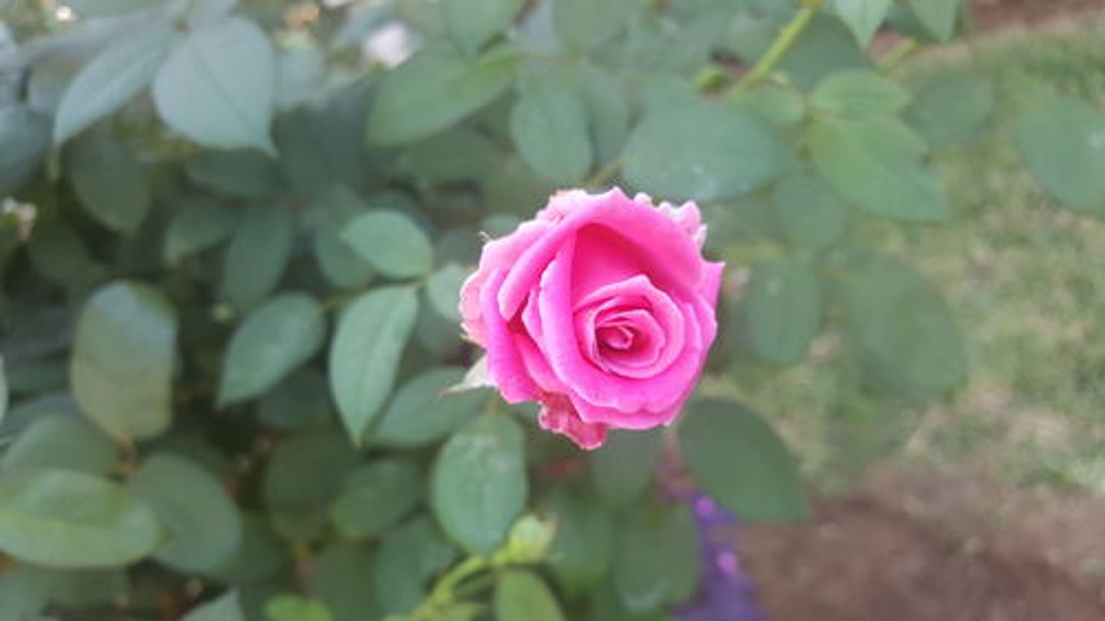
Which object, the light green leaf located at 701,153 or the pink rose, has more distance to the camera? Reply in plain English. The light green leaf is the more distant one.
Which is closer to the camera if you compare the point at 456,485 and the point at 173,171? Reply in plain English. The point at 456,485 is in front.
Which is nearest the camera out of the point at 863,91 and the point at 646,374? Reply in plain English. The closer one is the point at 646,374.
how far between the light green leaf located at 701,153 and the pink rose located at 595,312
Reply in plain English. About 19.9 cm apart.
Between the point at 173,171 and the point at 863,91, what's the distance? Reply in plain English. Close to 31.4 cm.
